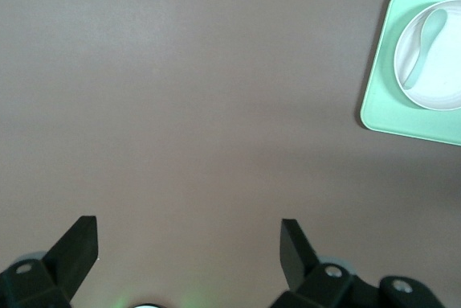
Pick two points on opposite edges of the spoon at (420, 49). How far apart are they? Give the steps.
True size ≈ 14.8 cm
Endpoints: (403, 86), (441, 8)
Size in pixels = sqrt((441 - 403)^2 + (86 - 8)^2) = 87 px
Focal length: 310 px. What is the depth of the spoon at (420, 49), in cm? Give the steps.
Distance = focal length * true size / size in pixels = 310 * 14.8 / 87 = 52.7 cm
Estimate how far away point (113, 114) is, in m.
0.623
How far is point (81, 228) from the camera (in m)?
0.137
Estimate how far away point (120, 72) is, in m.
0.607
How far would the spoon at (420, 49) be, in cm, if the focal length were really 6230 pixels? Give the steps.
Distance = focal length * true size / size in pixels = 6230 * 14.8 / 87 = 1059.8 cm
